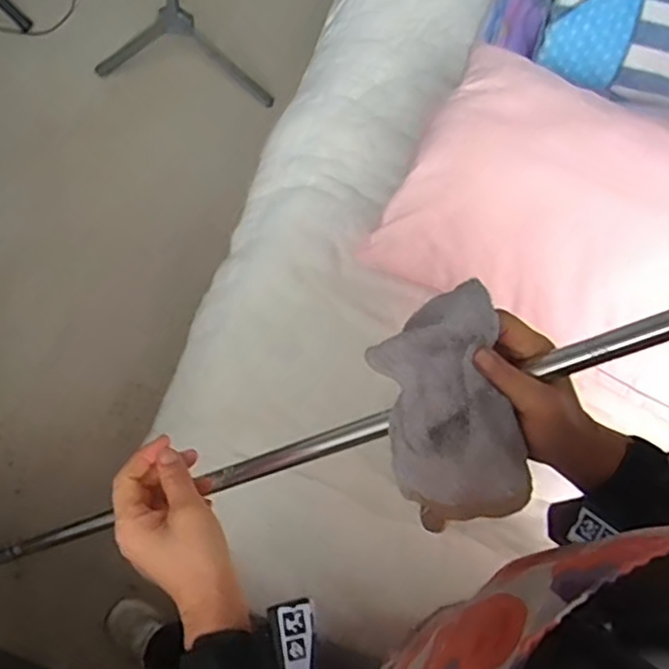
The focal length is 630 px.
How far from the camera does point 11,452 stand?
1.354 m

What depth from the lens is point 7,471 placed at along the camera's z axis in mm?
1345

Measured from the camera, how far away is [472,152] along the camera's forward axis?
77.0cm

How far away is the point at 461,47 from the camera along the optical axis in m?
1.123

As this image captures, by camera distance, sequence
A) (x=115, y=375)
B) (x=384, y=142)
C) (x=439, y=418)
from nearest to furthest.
(x=439, y=418)
(x=384, y=142)
(x=115, y=375)

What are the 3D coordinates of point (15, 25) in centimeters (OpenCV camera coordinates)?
(-84.3, -81.7, 165.8)

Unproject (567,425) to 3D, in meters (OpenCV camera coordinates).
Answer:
(0.148, 0.058, 0.400)

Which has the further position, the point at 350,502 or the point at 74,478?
the point at 74,478

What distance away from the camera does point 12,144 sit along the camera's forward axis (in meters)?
1.710

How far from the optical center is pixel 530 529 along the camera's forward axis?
0.822m

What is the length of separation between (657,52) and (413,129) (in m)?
0.367

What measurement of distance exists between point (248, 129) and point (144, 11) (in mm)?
458

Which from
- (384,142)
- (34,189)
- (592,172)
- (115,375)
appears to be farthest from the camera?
(34,189)

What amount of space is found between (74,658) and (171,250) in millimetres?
944

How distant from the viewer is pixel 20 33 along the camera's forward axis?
5.475 feet

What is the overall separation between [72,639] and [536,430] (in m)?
1.198

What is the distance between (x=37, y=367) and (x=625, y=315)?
50.10 inches

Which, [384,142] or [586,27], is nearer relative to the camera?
[586,27]

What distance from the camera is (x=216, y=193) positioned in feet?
5.359

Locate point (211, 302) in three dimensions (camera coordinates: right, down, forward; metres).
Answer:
(-0.189, -0.048, 0.961)

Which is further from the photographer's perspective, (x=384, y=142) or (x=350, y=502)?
(x=384, y=142)

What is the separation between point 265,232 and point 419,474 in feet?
2.043

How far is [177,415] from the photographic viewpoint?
0.884m
